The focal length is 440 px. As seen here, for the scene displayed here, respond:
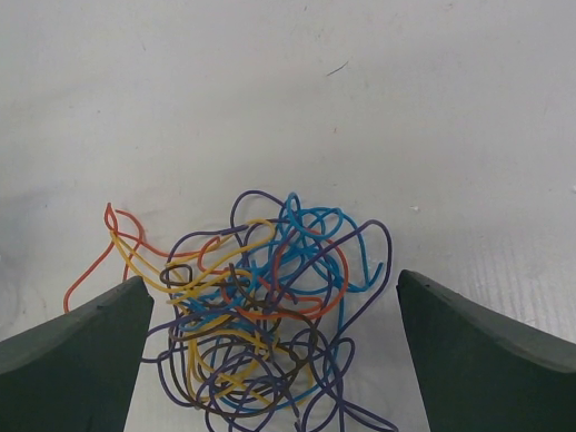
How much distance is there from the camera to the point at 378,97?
0.236 metres

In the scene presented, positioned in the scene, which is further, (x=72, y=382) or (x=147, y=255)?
(x=147, y=255)

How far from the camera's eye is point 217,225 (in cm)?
24.7

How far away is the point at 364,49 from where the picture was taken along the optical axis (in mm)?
244

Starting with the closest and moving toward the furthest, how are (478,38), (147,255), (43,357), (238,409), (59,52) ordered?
(43,357)
(238,409)
(478,38)
(147,255)
(59,52)

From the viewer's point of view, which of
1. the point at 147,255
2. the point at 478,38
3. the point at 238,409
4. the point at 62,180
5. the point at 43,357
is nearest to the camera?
the point at 43,357

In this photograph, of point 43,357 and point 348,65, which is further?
point 348,65

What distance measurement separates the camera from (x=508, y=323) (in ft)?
0.321

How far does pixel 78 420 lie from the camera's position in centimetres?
9.3

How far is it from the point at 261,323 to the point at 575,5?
0.220m

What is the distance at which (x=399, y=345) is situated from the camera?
20.6cm

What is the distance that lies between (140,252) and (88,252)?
3.9 centimetres

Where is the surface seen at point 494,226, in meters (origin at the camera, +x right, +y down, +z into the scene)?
(0.098, 0.005, 0.207)

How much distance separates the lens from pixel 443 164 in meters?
0.219

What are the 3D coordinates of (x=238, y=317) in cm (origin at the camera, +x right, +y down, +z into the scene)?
(-2.4, 4.9, 20.8)

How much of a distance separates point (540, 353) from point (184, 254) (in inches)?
7.87

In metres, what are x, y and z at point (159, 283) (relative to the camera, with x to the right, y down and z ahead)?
(-0.075, 0.039, 0.249)

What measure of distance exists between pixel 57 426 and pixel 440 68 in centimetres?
22.6

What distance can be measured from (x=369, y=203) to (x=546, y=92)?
99mm

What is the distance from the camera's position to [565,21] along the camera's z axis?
218 mm

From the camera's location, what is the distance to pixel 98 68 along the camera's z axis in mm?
297

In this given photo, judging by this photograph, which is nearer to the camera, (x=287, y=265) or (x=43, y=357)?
(x=43, y=357)

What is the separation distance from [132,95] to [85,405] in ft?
0.758
